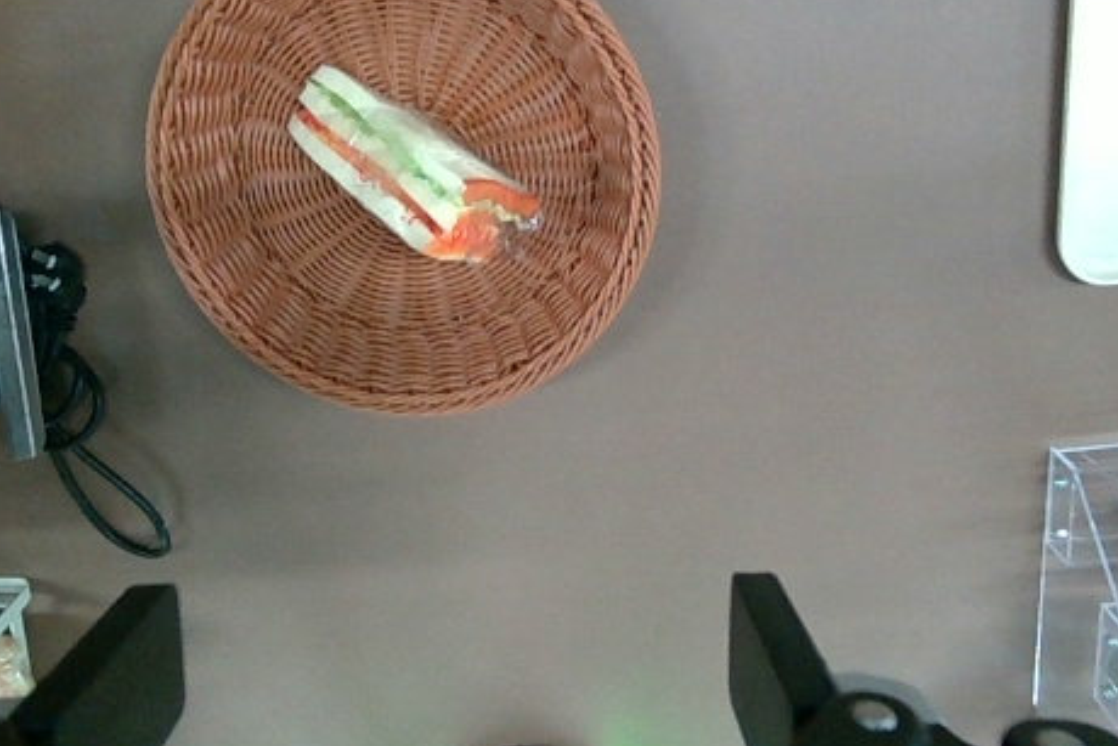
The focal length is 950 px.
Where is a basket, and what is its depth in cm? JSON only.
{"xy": [244, 283], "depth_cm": 57.3}
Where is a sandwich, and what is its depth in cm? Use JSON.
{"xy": [409, 164], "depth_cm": 47.8}
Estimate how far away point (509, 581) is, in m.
0.681
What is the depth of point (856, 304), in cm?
62.3
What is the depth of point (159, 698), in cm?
13.7
